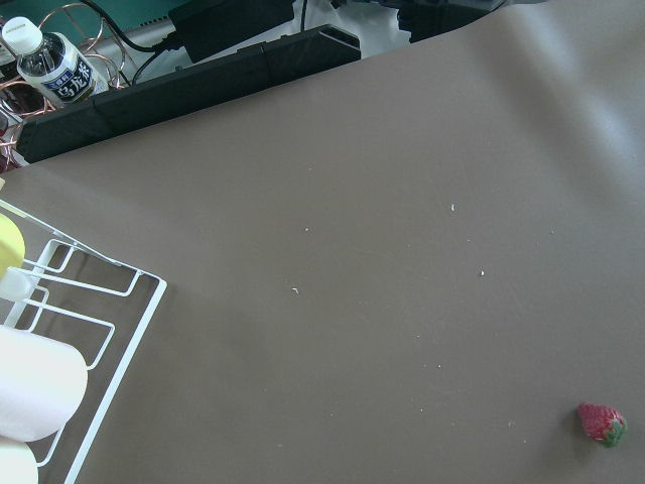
Between pixel column 177, row 456 and pixel column 304, row 187, the object deeper in the scene is pixel column 304, row 187.
Pixel column 472, row 282 appears at a camera distance of four hundred forty millimetres.
The range from the camera to pixel column 100, row 448 is four hundred seventeen millimetres.
Comparing how far pixel column 9, row 110 and pixel column 90, row 304 are from the camera, the nearer is pixel column 90, row 304.
Relative to the camera, pixel column 164, row 301 sits at a depth of four hundred fifty-six millimetres.
The distance separating pixel column 90, row 304 and pixel column 472, row 282 is roughly three hundred seventy millimetres.
The vector from pixel column 177, row 456 to pixel column 164, row 301 has a length of one hundred forty millimetres.
